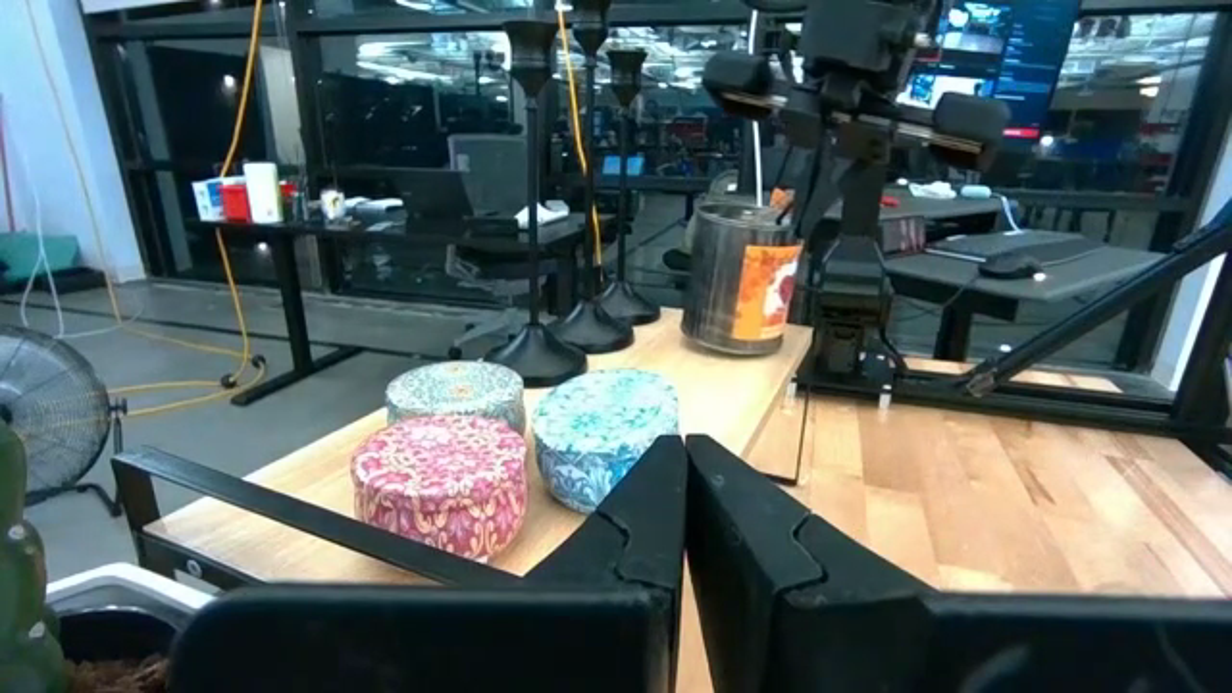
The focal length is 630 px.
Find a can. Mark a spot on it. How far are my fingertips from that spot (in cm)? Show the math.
Where the fingertips would meet: at (679, 462), depth ≈ 11.0 cm
Can: at (745, 249), depth ≈ 41.5 cm
Forward = object depth - fingertip depth = 41.5 - 11.0 = 30.5 cm
Right of the fingertips ≈ 7.2 cm
Down from the fingertips ≈ -8.8 cm
Total distance = sqrt(forward^2 + right^2 + down^2) = sqrt(30.5^2 + 7.2^2 + (-8.8)^2) = 32.6 cm
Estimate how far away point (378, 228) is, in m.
2.243
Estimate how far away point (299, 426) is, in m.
2.379
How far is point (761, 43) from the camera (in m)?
1.464
